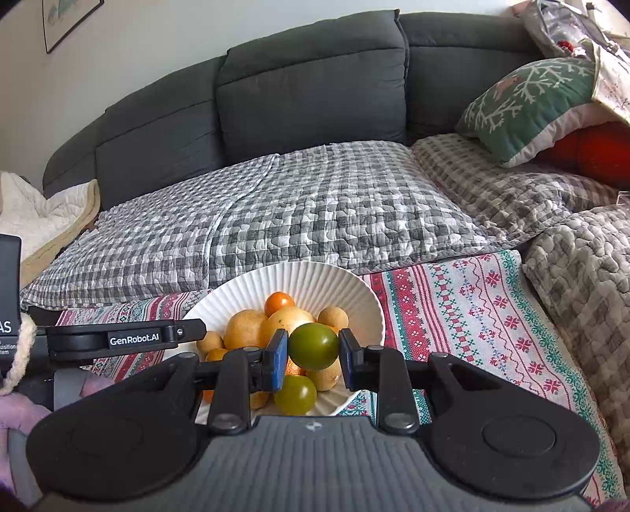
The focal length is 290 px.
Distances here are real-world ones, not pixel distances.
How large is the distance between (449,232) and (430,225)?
0.082 ft

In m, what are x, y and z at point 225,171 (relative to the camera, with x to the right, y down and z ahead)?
(-0.244, -0.271, 0.773)

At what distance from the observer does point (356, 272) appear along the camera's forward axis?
339 millimetres

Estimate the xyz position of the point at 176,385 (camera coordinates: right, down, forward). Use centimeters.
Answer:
(-3.7, 3.2, 6.9)

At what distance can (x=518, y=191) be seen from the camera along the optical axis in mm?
306

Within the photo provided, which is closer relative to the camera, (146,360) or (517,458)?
(517,458)

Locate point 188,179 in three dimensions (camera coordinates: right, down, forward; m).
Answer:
(-0.401, -0.281, 0.856)

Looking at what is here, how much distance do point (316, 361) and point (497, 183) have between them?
0.386 metres

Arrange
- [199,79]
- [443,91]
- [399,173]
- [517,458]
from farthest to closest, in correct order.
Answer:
[199,79]
[443,91]
[399,173]
[517,458]

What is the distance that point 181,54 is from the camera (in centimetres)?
86.5

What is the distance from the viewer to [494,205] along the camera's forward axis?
33.1 centimetres

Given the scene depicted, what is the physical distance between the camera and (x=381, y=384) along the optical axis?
0.074 meters

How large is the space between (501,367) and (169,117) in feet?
3.577

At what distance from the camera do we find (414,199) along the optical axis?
0.374 metres

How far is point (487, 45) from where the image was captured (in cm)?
55.2

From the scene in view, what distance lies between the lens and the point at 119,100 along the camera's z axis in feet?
3.128

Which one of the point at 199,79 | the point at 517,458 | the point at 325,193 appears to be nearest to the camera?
the point at 517,458

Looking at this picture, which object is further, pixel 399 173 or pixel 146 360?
pixel 399 173

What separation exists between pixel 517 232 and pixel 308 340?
29.2 cm

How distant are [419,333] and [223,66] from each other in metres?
1.010

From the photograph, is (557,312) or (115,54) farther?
(115,54)

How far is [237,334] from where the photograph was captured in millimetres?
255

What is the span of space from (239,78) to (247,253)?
700 millimetres
